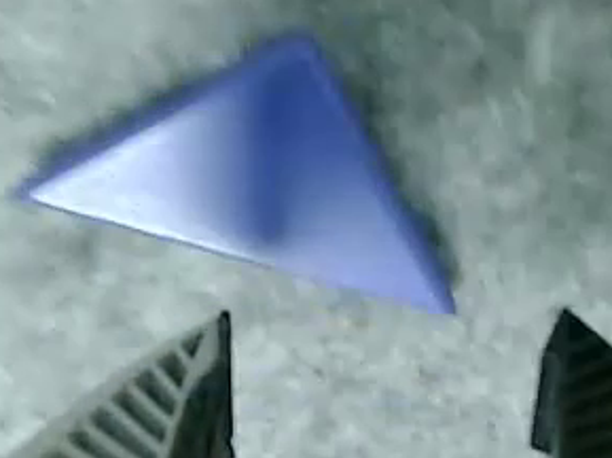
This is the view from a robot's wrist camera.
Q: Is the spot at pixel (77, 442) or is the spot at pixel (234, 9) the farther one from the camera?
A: The spot at pixel (234, 9) lies farther out.
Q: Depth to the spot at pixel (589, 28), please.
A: Somewhere near 12.9 cm.
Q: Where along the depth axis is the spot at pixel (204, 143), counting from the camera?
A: About 12.8 cm.
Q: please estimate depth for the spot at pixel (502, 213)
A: It's 14.3 cm away.
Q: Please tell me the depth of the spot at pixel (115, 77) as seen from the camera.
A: Close to 13.1 cm.
